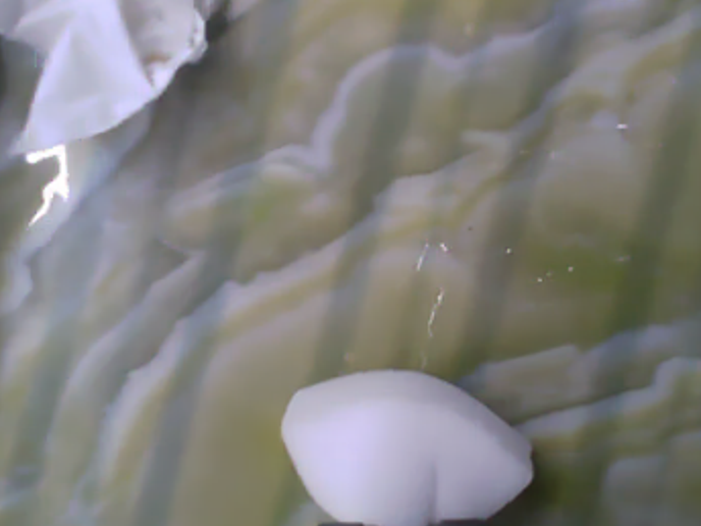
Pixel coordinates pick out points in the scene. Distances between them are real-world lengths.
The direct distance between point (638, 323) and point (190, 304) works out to 130 millimetres.
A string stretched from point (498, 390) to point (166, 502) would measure 103 millimetres.
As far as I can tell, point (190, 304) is 275 millimetres from the camera.
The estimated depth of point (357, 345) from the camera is 267 millimetres.
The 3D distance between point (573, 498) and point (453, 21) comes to 141 millimetres.
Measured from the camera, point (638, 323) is 256 millimetres away.
